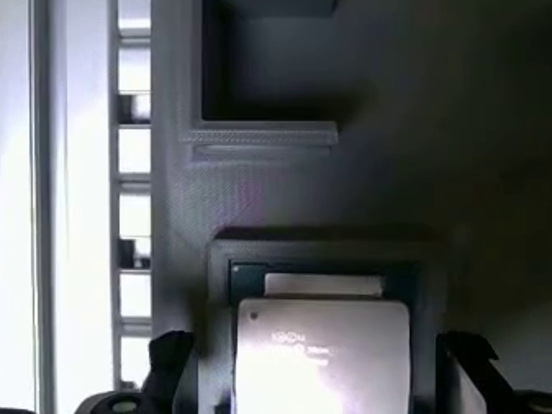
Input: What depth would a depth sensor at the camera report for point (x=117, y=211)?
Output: The depth is 179 millimetres.
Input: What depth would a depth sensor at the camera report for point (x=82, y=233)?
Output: The depth is 180 millimetres.
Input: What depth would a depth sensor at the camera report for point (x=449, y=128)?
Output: The depth is 165 millimetres.
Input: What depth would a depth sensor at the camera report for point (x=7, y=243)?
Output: The depth is 180 millimetres.
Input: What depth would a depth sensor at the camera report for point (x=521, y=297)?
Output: The depth is 169 millimetres.
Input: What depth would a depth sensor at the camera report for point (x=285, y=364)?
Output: The depth is 157 millimetres.
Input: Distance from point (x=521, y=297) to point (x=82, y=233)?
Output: Best guess: 119 millimetres.
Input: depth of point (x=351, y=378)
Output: Roughly 157 millimetres.
